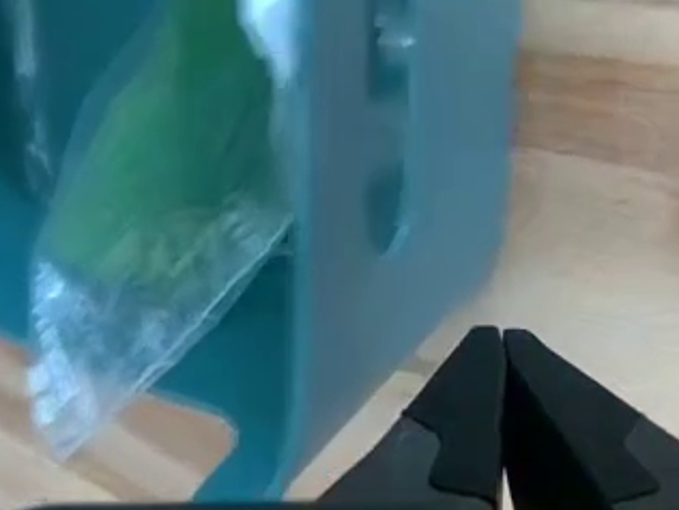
- camera distance difference the spot at (7, 69) vs the spot at (585, 5): 13.8 centimetres
- estimated depth of the spot at (486, 480): 6.1 centimetres
- camera-to-spot at (587, 80) distance: 18.8 centimetres
- the spot at (508, 252) z-depth: 21.4 centimetres
